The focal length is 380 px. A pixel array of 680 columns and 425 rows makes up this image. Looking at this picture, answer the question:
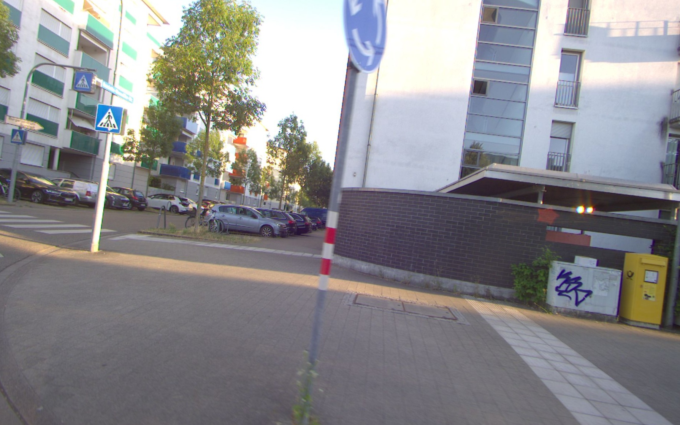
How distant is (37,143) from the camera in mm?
24991

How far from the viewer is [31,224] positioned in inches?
469

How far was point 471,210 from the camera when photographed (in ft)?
25.7

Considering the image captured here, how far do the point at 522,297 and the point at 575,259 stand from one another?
1248 mm

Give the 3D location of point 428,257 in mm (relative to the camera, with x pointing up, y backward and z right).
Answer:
(-922, -8026, 1896)

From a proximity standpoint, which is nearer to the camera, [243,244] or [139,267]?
[139,267]

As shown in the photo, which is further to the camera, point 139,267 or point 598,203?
point 598,203

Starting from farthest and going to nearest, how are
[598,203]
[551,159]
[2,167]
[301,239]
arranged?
[2,167] → [301,239] → [551,159] → [598,203]

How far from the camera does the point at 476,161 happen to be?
49.2 feet

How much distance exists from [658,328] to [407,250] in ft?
15.4

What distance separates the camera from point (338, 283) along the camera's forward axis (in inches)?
296

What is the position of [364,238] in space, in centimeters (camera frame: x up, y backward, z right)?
(-61, -899, 58)

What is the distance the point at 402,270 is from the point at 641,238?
4.67 m

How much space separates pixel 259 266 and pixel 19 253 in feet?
15.8

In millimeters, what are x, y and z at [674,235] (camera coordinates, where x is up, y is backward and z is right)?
(-441, -7387, 6471)

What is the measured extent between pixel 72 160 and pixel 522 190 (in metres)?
34.0

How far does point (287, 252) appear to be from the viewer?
1207 centimetres

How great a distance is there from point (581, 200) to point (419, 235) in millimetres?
4080

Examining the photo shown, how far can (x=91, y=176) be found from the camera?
30.3 meters

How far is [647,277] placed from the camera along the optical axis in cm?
701

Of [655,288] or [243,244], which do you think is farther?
[243,244]

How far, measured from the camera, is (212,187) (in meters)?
55.7

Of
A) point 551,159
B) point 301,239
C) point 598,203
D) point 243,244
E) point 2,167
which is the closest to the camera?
point 598,203
